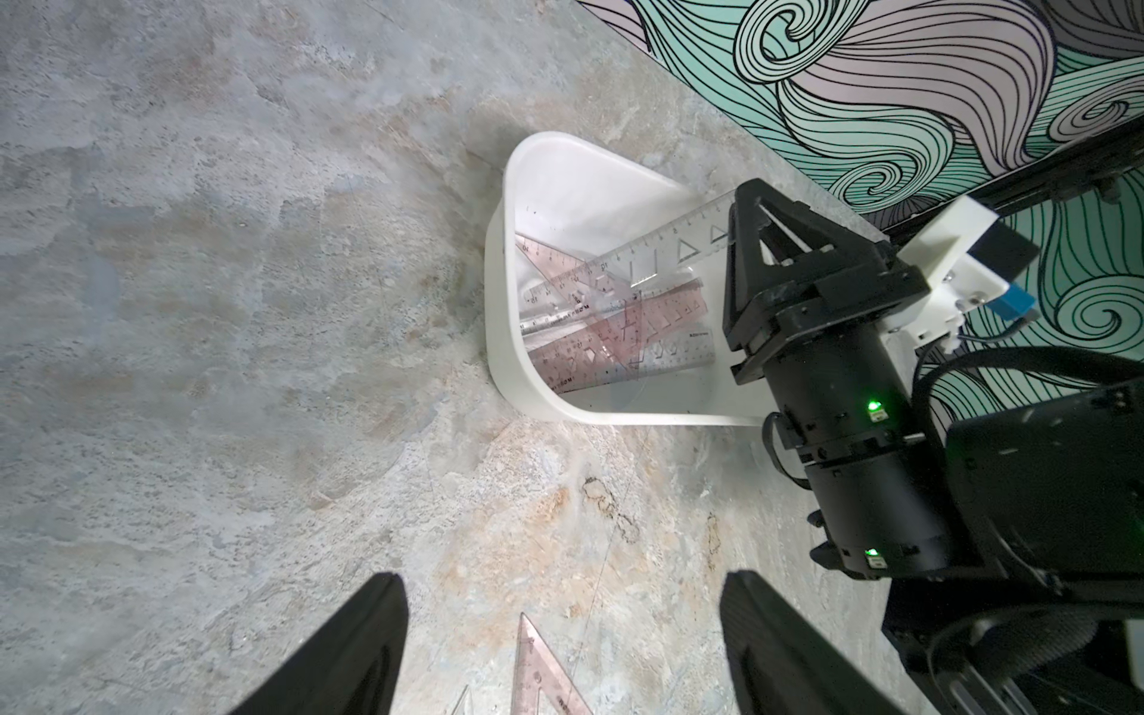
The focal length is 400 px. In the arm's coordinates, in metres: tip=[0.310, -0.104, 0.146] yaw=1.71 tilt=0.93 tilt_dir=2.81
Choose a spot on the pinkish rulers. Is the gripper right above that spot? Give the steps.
Pinkish rulers: at (619, 347)
Spot straight below the gripper: (426, 547)
Offset right in the picture ≈ 0.127 m
Offset up in the picture ≈ 0.125 m
Picture right, in the arm's axes = (cos(yaw), sin(yaw)) = (cos(1.71), sin(1.71)) = (-0.139, 0.990)
Picture up, in the arm's axes = (-sin(yaw), cos(yaw)) = (-0.990, -0.139)
Move = offset right · picture right + offset up · picture up = 0.127 · (-0.139, 0.990) + 0.125 · (-0.990, -0.139) = (-0.141, 0.108) m
Target = tip + move = (0.310, -0.104) + (-0.141, 0.108) = (0.169, 0.004) m
Length of the move = √((-0.141)² + 0.108²) = 0.178 m
Lined up (within 0.02 m)? 0.178 ≥ 0.02, so no
